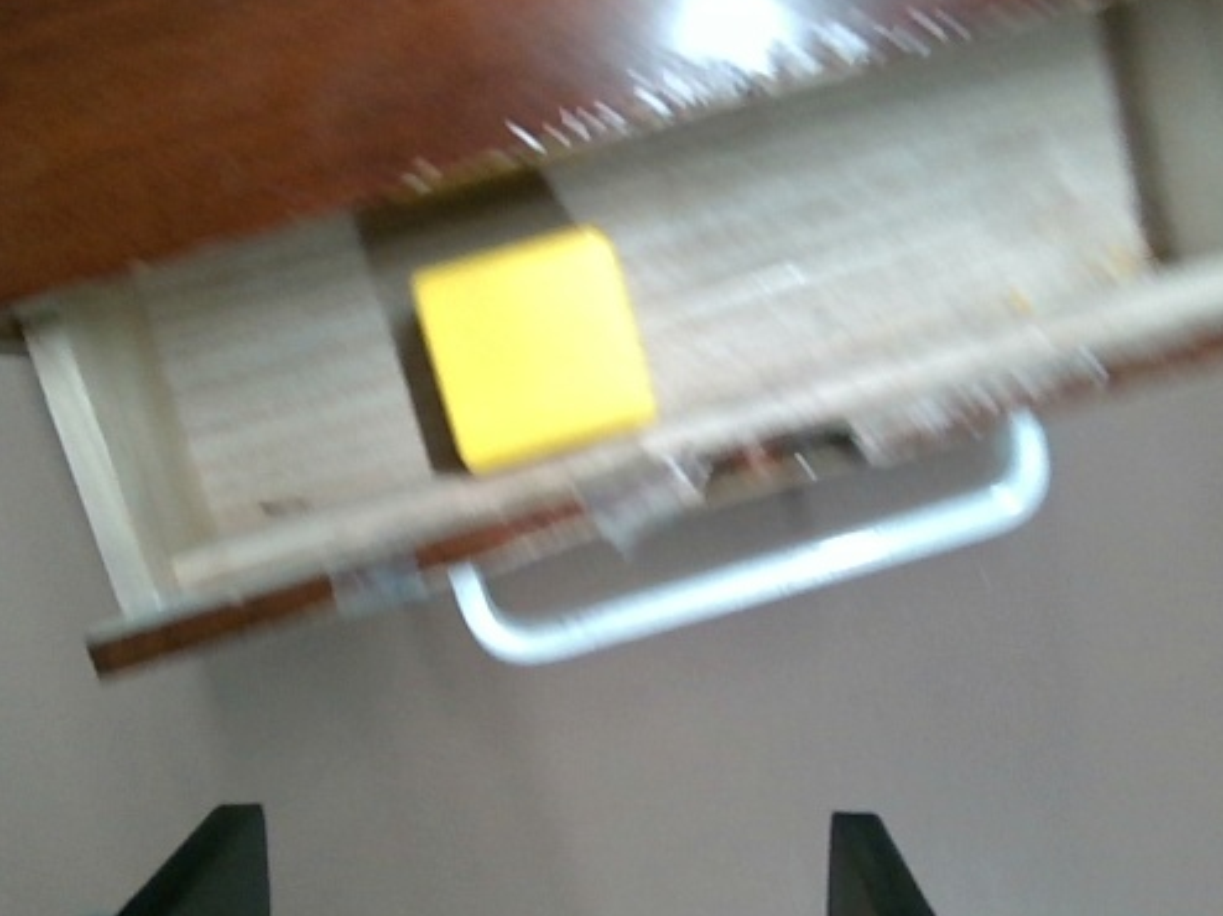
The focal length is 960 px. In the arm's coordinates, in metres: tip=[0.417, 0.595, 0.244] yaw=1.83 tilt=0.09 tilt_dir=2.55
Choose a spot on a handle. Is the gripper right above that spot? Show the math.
Handle: pixel (761, 583)
Spot straight below the gripper: (551, 589)
Gap right in the picture: about 0.066 m
Gap up in the picture: about 0.021 m
Picture right, in the arm's axes = (cos(yaw), sin(yaw)) = (cos(1.83), sin(1.83)) = (-0.256, 0.967)
Picture up, in the arm's axes = (-sin(yaw), cos(yaw)) = (-0.967, -0.256)
Move = gap right * picture right + gap up * picture up = 0.066 * (-0.256, 0.967) + 0.021 * (-0.967, -0.256) = (-0.037, 0.058) m
Goal = tip + move = (0.417, 0.595) + (-0.037, 0.058) = (0.380, 0.653) m
Distance to move = sqrt((-0.037)^2 + 0.058^2) = 0.069 m
Lined up (within 0.02 m)? 0.069 >= 0.02, so no
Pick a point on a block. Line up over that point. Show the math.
Block: pixel (531, 352)
Spot straight below the gripper: (551, 589)
Gap right in the picture: about -0.004 m
Gap up in the picture: about 0.089 m
Picture right, in the arm's axes = (cos(yaw), sin(yaw)) = (cos(1.83), sin(1.83)) = (-0.256, 0.967)
Picture up, in the arm's axes = (-sin(yaw), cos(yaw)) = (-0.967, -0.256)
Move = gap right * picture right + gap up * picture up = -0.004 * (-0.256, 0.967) + 0.089 * (-0.967, -0.256) = (-0.085, -0.027) m
Goal = tip + move = (0.417, 0.595) + (-0.085, -0.027) = (0.332, 0.568) m
Distance to move = sqrt((-0.085)^2 + (-0.027)^2) = 0.089 m
Lined up already (within 0.02 m)? 0.089 >= 0.02, so no
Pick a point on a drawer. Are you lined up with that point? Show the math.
Drawer: pixel (862, 211)
Spot straight below the gripper: (551, 589)
Gap right in the picture: about 0.098 m
Gap up in the picture: about 0.135 m
Picture right, in the arm's axes = (cos(yaw), sin(yaw)) = (cos(1.83), sin(1.83)) = (-0.256, 0.967)
Picture up, in the arm's axes = (-sin(yaw), cos(yaw)) = (-0.967, -0.256)
Move = gap right * picture right + gap up * picture up = 0.098 * (-0.256, 0.967) + 0.135 * (-0.967, -0.256) = (-0.156, 0.060) m
Goal = tip + move = (0.417, 0.595) + (-0.156, 0.060) = (0.261, 0.655) m
Distance to move = sqrt((-0.156)^2 + 0.060^2) = 0.167 m
Lined up (within 0.02 m)? 0.167 >= 0.02, so no
